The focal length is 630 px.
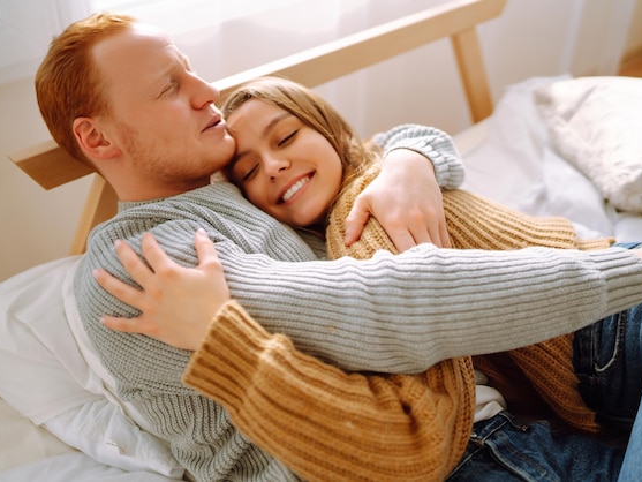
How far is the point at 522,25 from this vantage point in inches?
86.6

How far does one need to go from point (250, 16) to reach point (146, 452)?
100 centimetres

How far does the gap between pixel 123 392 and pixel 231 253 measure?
0.28 metres

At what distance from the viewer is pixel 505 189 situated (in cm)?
149

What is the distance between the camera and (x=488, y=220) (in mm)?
1083

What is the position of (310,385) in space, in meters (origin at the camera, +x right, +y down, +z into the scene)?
(-0.01, 0.17, 0.75)

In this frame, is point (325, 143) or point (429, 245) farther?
point (325, 143)

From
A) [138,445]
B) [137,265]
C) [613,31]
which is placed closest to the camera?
[137,265]

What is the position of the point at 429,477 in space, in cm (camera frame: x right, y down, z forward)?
(13, 29, 76)

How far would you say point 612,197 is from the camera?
136cm

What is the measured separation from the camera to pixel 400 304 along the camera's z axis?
31.5 inches

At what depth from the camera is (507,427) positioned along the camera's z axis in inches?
37.2

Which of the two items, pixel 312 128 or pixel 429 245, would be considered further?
pixel 312 128

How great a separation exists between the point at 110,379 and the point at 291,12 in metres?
0.97

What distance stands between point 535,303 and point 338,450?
12.6 inches

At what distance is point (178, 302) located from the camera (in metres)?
0.81

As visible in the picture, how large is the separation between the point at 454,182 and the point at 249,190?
37cm

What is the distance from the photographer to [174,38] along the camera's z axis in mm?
1379

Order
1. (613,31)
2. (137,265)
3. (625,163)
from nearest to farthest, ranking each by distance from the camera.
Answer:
(137,265)
(625,163)
(613,31)

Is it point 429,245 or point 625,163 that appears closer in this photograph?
point 429,245

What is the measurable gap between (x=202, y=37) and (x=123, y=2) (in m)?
0.18

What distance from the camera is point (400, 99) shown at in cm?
192

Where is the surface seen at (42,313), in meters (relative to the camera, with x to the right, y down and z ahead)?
(-0.49, 0.13, 1.11)
